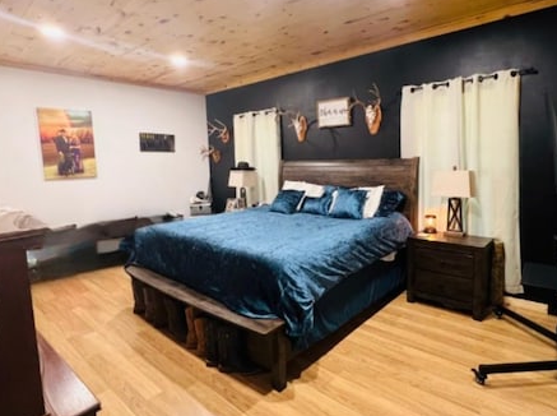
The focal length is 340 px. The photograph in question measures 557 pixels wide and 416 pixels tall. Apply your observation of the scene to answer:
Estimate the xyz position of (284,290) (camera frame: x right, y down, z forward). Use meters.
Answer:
(0.05, 0.48, 1.98)

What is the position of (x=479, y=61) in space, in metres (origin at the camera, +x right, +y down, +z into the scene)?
(1.77, -1.28, 2.79)

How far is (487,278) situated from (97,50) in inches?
166

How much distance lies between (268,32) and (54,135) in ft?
9.59

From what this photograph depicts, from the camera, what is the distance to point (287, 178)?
4403mm

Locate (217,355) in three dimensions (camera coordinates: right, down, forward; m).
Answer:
(-0.39, 0.95, 2.25)

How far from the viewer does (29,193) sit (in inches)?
160

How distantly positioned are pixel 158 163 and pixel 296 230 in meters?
3.11

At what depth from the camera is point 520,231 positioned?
276cm

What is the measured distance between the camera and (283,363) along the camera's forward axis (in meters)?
2.02

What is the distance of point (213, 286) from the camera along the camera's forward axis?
233 centimetres

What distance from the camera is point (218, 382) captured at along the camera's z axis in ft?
6.97

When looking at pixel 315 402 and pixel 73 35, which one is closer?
pixel 315 402

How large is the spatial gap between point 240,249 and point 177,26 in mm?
1983

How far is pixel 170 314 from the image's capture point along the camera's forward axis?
264cm

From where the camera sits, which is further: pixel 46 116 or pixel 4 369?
pixel 46 116

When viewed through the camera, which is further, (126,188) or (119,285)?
(126,188)

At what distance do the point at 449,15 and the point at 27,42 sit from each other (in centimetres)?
378

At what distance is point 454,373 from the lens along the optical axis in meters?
2.04

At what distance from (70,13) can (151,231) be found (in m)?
1.77

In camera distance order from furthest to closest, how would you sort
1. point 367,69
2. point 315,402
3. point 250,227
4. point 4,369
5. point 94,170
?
point 94,170 > point 367,69 > point 250,227 > point 315,402 > point 4,369

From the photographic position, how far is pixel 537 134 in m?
2.61

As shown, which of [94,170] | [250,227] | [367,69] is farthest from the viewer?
[94,170]
